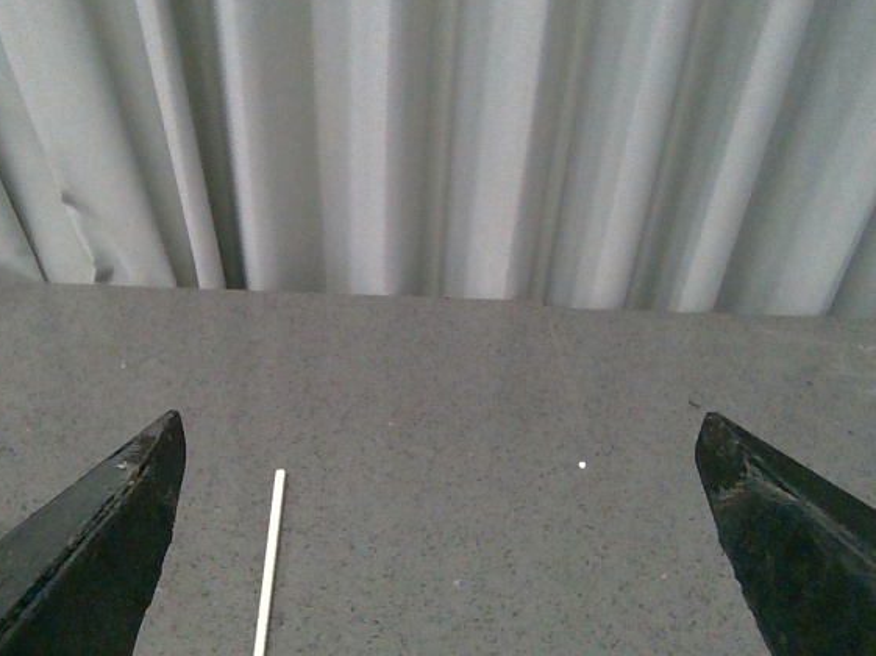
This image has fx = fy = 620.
Question: State the distance between the gripper fingertips and the chopstick near (269, 563).
Answer: 341 mm

